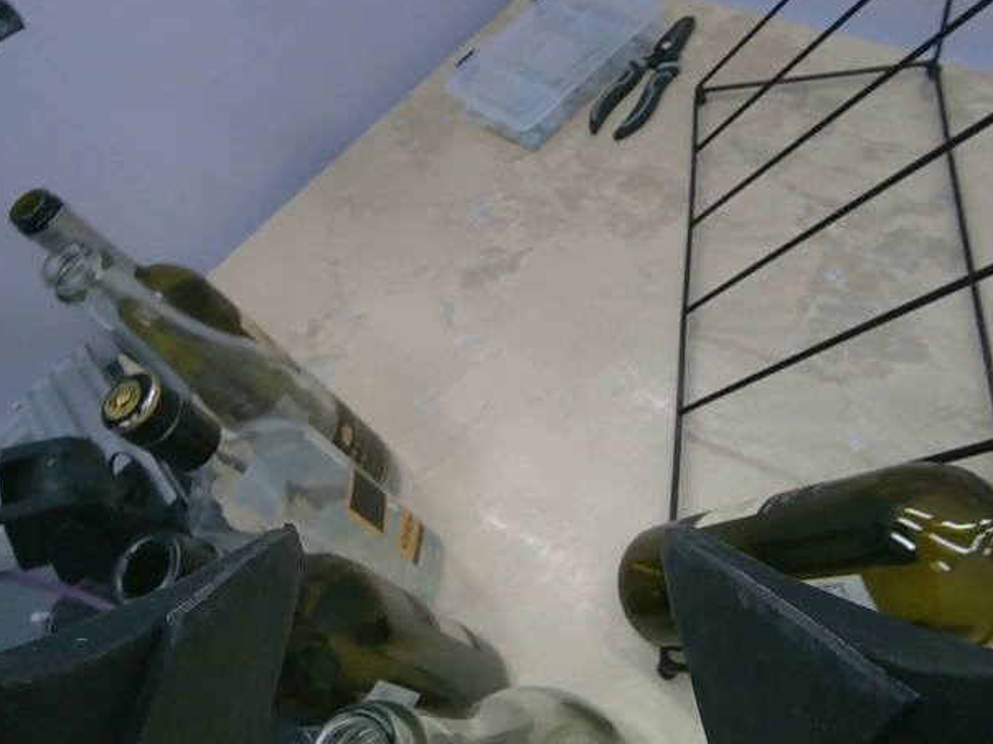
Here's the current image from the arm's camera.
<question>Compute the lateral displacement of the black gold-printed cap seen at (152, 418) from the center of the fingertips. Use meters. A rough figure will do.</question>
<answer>I'd say 0.14 m to the left.</answer>
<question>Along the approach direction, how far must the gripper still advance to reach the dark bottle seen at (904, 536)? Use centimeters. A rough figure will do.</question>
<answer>7 cm or so.</answer>
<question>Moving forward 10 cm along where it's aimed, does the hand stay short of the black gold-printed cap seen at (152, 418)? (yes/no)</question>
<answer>Yes</answer>
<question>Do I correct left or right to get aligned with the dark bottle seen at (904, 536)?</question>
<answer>Going by the photo, right.</answer>
